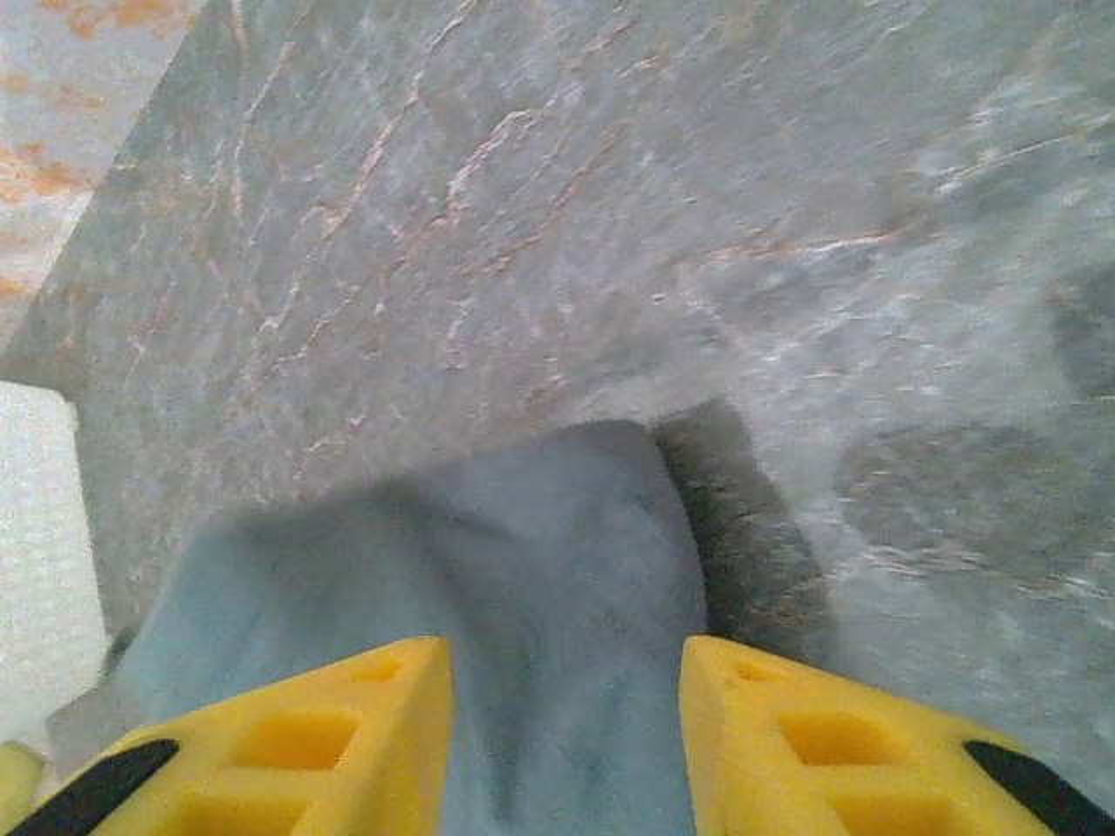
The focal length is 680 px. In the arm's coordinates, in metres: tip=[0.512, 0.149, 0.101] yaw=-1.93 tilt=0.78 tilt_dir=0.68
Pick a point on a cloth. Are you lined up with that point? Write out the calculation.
Cloth: at (544, 552)
Going straight down, the gripper lands at: (791, 545)
Gap right in the picture ≈ -0.058 m
Gap up in the picture ≈ -0.009 m
Picture right, in the arm's axes = (cos(yaw), sin(yaw)) = (cos(-1.93), sin(-1.93)) = (-0.352, -0.936)
Picture up, in the arm's axes = (-sin(yaw), cos(yaw)) = (0.936, -0.352)
Move = gap right * picture right + gap up * picture up = -0.058 * (-0.352, -0.936) + (-0.009) * (0.936, -0.352) = (0.012, 0.057) m
Goal = tip + move = (0.512, 0.149) + (0.012, 0.057) = (0.524, 0.206) m
Distance to move = sqrt(0.012^2 + 0.057^2) = 0.058 m
Lined up (within 0.02 m)? 0.058 >= 0.02, so no
